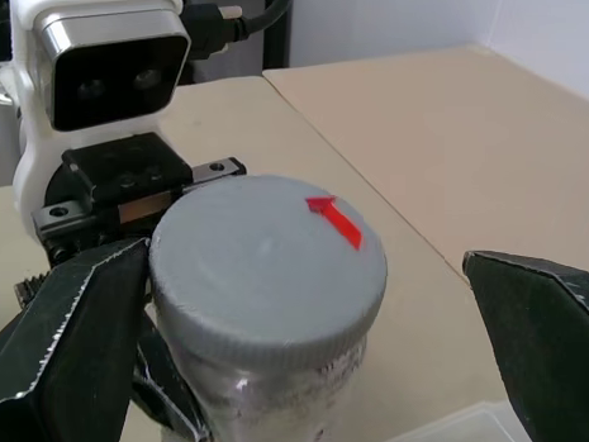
Is the point at (240,398) in front of the point at (356,161), as seen from the camera? yes
In this picture, how far from the camera is the grey lid @ (262,260)? Roughly is fine. 10 cm
How far back from the lens is the point at (513,65)? Roughly is fine. 84 cm
Has the point at (77,227) got more than 30 cm of space between it and the camera? no
How far back from the lens is the point at (544,310)? Roughly is fine. 8 cm
Depth of the point at (508,300) from the viewer? Roughly is fine. 9 cm
Length of the straight line joining the grey lid @ (262,260) and the point at (513,65)? Roughly is fine. 87 cm
Where along the depth axis is the point at (94,132), counting from the camera? Roughly is fine. 17 cm
